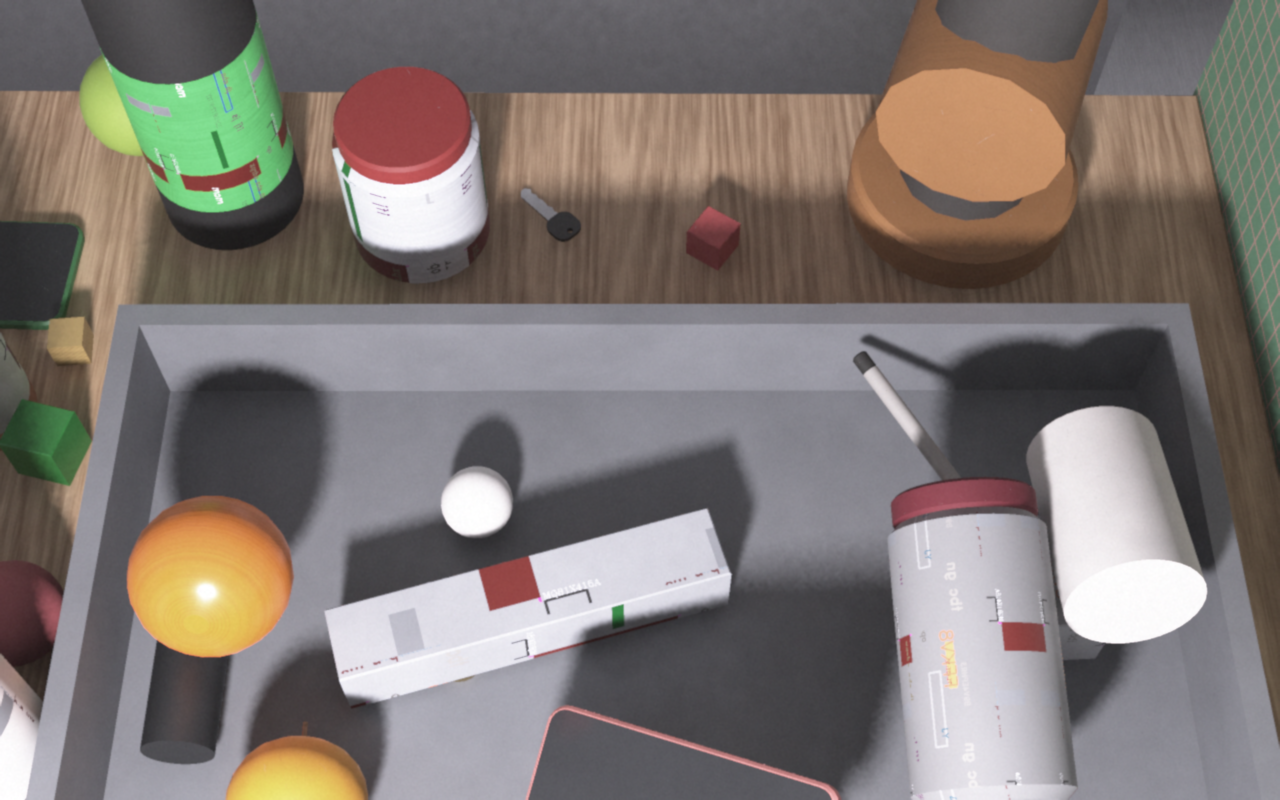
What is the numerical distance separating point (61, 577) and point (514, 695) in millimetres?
265

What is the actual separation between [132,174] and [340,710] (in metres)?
0.40

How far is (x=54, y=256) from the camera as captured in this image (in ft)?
3.37

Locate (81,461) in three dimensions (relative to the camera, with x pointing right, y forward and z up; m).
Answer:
(-0.324, 0.961, -0.036)

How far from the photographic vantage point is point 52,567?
92.9cm

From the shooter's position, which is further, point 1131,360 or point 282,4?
point 282,4

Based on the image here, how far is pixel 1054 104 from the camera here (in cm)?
88.6

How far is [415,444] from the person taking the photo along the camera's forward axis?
966 millimetres

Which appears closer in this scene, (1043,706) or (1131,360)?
(1043,706)

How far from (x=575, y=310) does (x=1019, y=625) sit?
303 millimetres

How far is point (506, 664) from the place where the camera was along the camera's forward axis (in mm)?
891

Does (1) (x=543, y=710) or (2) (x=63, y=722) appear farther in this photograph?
(1) (x=543, y=710)

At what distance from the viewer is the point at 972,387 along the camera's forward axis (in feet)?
3.22

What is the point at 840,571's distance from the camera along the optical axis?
3.036ft

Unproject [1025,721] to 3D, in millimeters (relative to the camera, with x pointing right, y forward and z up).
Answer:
(179, 769, -149)

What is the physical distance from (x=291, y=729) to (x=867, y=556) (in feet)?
1.08

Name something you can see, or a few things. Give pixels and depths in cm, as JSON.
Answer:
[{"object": "block", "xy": [45, 442], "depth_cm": 92.7}, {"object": "key", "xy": [553, 218], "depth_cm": 104.8}]

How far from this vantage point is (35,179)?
1067 millimetres
